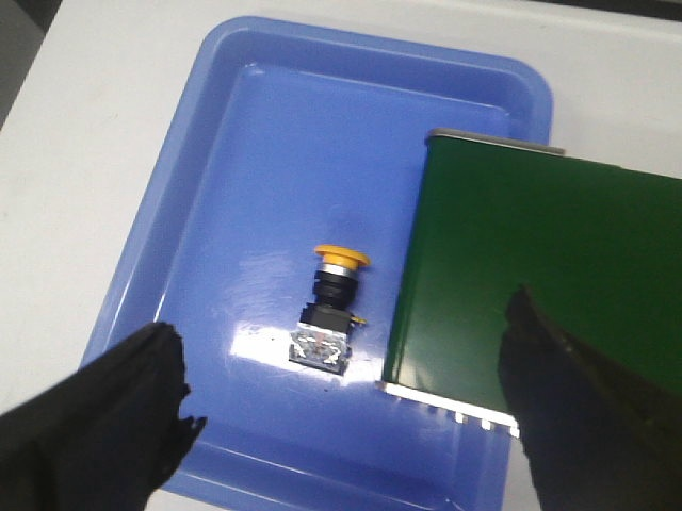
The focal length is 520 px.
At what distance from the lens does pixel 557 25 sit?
42.8cm

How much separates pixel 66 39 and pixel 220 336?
300mm

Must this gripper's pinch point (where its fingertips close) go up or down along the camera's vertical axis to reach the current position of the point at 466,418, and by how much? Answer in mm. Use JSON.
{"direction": "down", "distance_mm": 64}

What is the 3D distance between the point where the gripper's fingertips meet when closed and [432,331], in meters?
0.180

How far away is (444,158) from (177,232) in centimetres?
19.3

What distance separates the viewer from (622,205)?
0.994ft

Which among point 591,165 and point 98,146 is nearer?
point 591,165

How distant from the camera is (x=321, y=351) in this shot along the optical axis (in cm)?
33.0

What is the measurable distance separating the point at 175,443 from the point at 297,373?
0.249 m

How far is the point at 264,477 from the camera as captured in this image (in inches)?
12.61

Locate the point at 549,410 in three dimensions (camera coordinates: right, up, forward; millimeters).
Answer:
(37, -31, 93)

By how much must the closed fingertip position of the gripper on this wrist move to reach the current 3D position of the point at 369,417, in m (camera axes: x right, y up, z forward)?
(0.018, -0.085, 0.222)

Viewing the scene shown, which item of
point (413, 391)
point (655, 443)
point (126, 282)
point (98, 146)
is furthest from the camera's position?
point (98, 146)

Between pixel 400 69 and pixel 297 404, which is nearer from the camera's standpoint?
pixel 297 404

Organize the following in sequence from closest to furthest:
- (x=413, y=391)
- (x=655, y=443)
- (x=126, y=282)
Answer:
1. (x=655, y=443)
2. (x=413, y=391)
3. (x=126, y=282)

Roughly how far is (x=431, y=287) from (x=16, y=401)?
288 mm

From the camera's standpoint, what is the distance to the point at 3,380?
1.188 ft

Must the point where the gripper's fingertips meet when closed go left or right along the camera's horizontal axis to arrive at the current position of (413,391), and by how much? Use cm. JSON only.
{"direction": "right", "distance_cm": 3.8}

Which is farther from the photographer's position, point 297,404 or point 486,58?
point 486,58

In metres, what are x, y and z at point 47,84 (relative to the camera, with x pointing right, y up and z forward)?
(-0.245, 0.125, 0.443)

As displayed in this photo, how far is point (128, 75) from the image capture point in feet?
1.452

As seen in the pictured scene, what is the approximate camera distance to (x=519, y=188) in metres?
0.311

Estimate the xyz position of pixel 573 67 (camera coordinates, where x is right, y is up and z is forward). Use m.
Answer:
(0.181, 0.130, 0.414)

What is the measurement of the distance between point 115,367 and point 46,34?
49.0 cm

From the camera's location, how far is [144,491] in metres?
0.094

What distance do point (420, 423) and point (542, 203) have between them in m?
0.156

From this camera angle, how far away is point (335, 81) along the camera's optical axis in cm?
42.0
